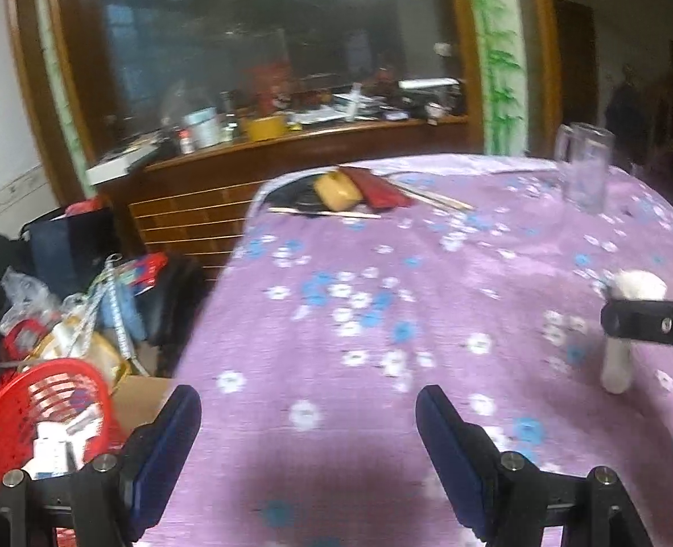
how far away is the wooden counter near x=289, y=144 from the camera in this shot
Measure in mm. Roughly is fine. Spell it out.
Eight hundred seventy-three millimetres
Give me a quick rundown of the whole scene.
A table with a purple flowered cloth fills the middle, holding a clear pitcher, a white object at the right and a small pile of dark, yellow and red items at the far end. Behind it is a wood-framed window with a cluttered ledge. A red plastic basket and assorted bags and clutter sit on the left.
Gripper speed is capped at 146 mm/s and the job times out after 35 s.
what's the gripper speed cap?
146 mm/s
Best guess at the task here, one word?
Unclear
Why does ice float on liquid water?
Ice is less dense than liquid water because its molecules spread out into an open crystal structure when it freezes.
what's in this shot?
A cluttered room with a table under a purple floral cloth, seen past dark gripper fingers.
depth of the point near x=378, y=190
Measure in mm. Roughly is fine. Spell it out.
Five hundred eighty-six millimetres
